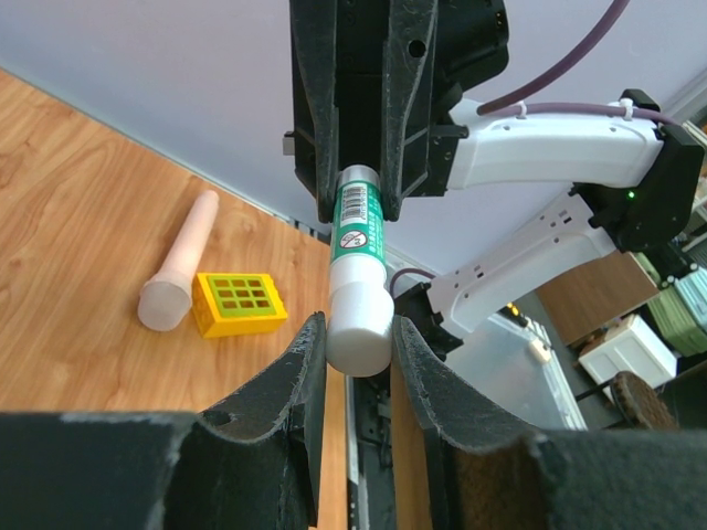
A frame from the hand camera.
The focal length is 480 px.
Relative to the camera, is the surface at x=108, y=51 farther off than the surface at x=365, y=142?
Answer: Yes.
For the log: distance between the surface at x=135, y=38 and the surface at x=330, y=470?
Answer: 0.60 m.
Give the 3D distance separating the surface at x=116, y=348 and the surface at x=365, y=142.
Answer: 0.35 m.
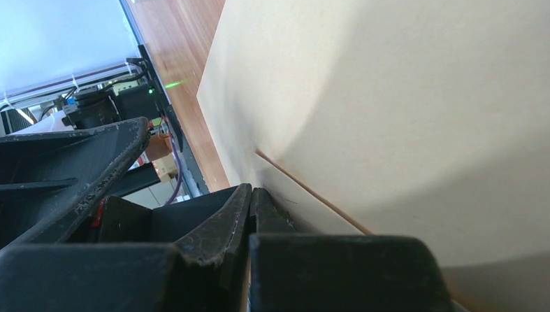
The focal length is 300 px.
Relative to the camera, is the surface at x=293, y=82 farther off than the surface at x=181, y=47?
Answer: No.
For the log: distance between the surface at x=197, y=156 and the surface at x=181, y=47?
Answer: 0.20 m.
Give the 3D distance separating the surface at x=223, y=26 and the surface at x=276, y=57.
Answer: 0.04 m.
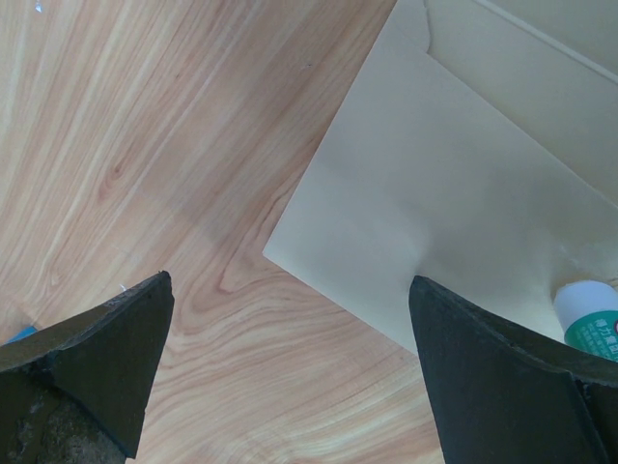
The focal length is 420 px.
Relative to the camera, is the surface at x=398, y=312 farther off than the surface at x=453, y=318?
Answer: Yes.
For the log: distance between the surface at x=453, y=318 and the surface at x=398, y=312?
Answer: 0.05 m.
Give the 3D distance separating the surface at x=201, y=53 and the surface at x=150, y=294.
Answer: 0.08 m.
